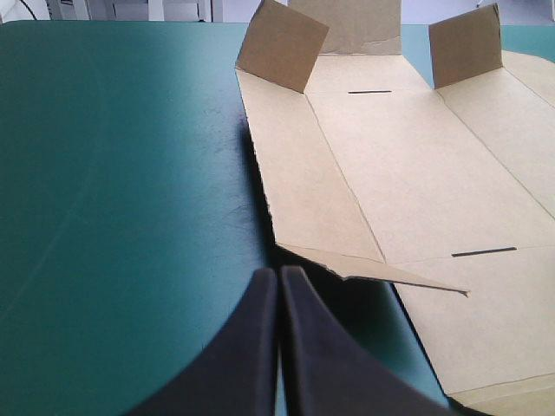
Which is the closer of the two, the spot at pixel (414, 39) or the spot at pixel (532, 157)? The spot at pixel (532, 157).
How far into the scene is the spot at pixel (155, 347), counting from the camera? Roughly 27.6 centimeters.
How far does the spot at pixel (211, 241) lie from the point of view of this shot? Roughly 34.5 centimeters.
Tell me whether the spot at pixel (152, 91) is closer to the camera than the spot at pixel (229, 53). Yes.
Compute the depth of the spot at pixel (75, 26) in camera coordinates. Roughly 63.8 centimeters.
How much distance lies between the spot at pixel (229, 53) and the spot at pixel (152, 91), point to point? Roughly 14.6 centimeters.
need distance the spot at pixel (155, 347) to the spot at pixel (414, 39) Roughly 61.2 centimeters.
